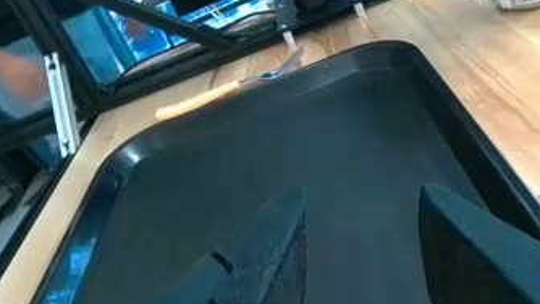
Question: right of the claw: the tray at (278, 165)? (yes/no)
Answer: No

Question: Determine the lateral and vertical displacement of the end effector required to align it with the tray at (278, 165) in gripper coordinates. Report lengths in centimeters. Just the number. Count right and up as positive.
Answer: [-4.7, -15.1]

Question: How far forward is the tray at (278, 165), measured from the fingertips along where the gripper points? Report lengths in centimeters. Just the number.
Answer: 32.9

